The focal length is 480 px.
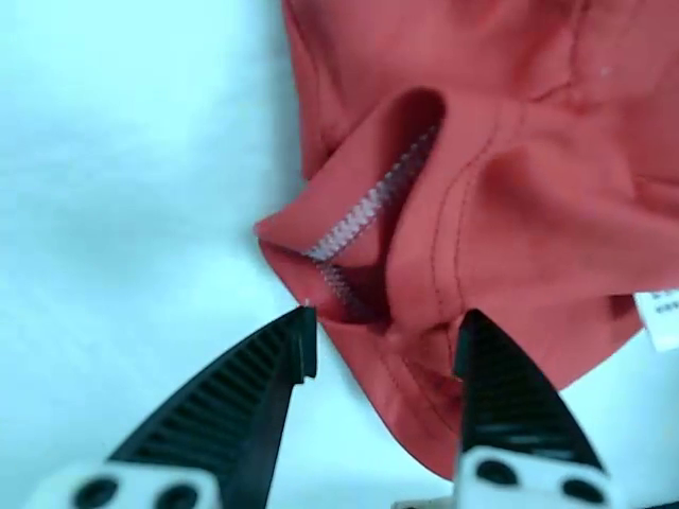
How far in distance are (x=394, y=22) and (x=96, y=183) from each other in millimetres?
98

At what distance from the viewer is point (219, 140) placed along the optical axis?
13.8 cm

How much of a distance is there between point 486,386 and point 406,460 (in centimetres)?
13.2

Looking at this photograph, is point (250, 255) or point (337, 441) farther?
point (337, 441)

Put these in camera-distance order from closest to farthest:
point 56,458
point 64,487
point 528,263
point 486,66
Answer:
point 64,487, point 486,66, point 528,263, point 56,458

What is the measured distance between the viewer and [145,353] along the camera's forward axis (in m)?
0.175

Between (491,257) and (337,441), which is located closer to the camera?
(491,257)

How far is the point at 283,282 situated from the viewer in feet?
0.485

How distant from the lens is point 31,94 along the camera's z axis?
13.0 cm

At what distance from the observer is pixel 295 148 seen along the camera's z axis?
0.140 meters

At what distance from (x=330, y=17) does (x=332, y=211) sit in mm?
42

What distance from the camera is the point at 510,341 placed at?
109 millimetres

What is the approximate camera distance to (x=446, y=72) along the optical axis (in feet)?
0.346

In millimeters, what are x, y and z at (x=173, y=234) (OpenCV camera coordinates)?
(-52, -6, 152)

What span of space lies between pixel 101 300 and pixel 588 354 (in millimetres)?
164

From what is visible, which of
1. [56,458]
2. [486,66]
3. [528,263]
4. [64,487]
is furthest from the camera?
[56,458]

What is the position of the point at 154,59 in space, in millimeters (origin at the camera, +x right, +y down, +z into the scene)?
(-49, -52, 127)

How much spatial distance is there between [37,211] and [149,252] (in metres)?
0.034

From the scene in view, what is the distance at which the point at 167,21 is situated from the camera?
0.122 m

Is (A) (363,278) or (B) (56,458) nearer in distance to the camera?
(A) (363,278)

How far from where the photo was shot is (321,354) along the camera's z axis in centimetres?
17.9

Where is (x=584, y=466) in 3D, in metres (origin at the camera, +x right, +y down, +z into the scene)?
(0.038, 0.033, 0.075)

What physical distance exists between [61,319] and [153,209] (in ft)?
0.185
